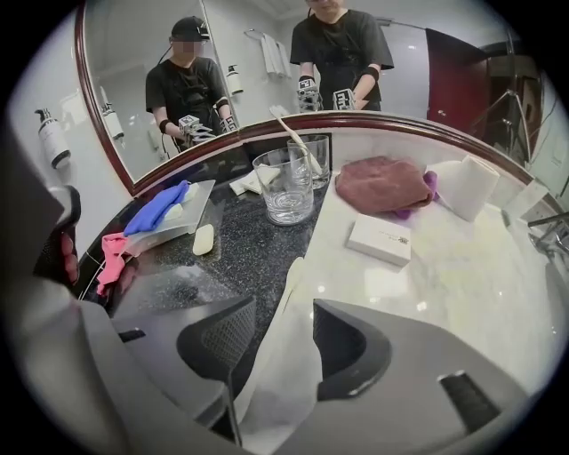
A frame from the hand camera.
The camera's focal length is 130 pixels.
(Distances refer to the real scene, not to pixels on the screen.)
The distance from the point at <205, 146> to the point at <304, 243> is 36.1 cm.
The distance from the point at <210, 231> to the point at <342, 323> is 21.7 cm.
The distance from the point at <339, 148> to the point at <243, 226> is 25.4 cm.
